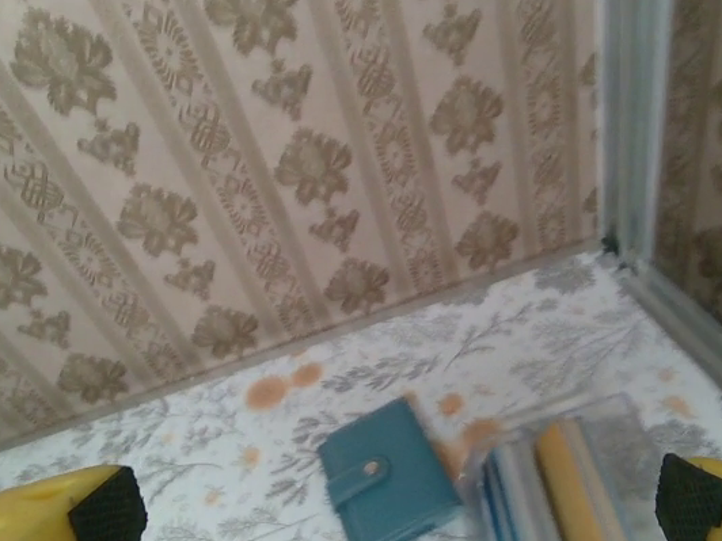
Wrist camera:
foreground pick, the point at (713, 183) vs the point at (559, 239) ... The point at (713, 183)
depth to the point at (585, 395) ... 39 cm
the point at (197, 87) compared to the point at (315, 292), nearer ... The point at (197, 87)
